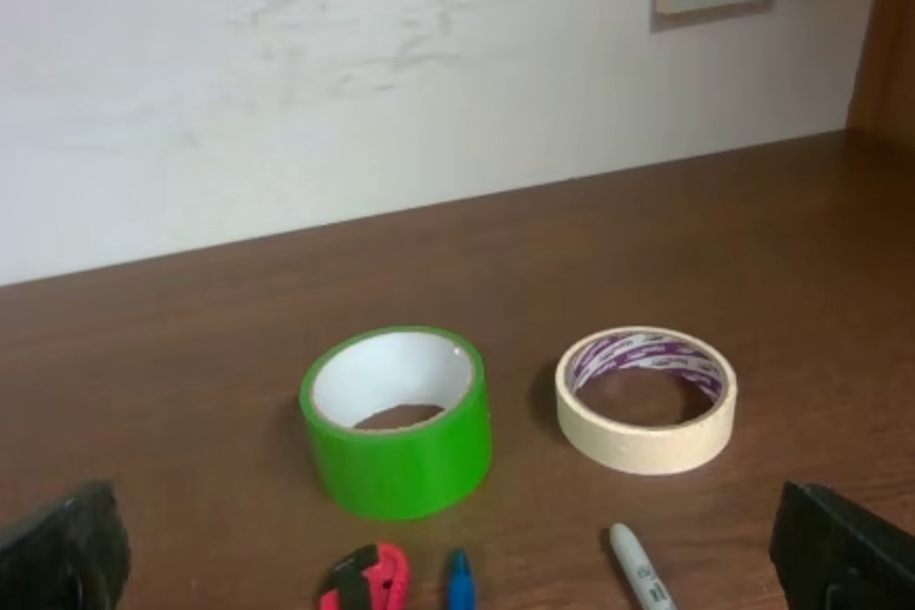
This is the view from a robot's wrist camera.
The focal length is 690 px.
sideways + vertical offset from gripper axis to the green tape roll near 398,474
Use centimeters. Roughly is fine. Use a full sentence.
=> In the gripper's frame, pointing the fingers straight at the green tape roll near 398,474 calls for a shift of 3 centimeters left and 14 centimeters down.
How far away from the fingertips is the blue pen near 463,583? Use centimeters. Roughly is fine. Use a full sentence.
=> The blue pen near 463,583 lies roughly 20 centimeters from the fingertips.
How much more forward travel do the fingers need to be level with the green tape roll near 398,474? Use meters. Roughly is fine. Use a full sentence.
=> Depth-wise, along the approach, the green tape roll near 398,474 lies in front of the fingers by 0.17 meters.
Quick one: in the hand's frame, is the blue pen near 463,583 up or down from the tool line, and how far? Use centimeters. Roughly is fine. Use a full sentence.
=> In the gripper frame, the vertical correction needed to align with the blue pen near 463,583 is 16 centimeters down.
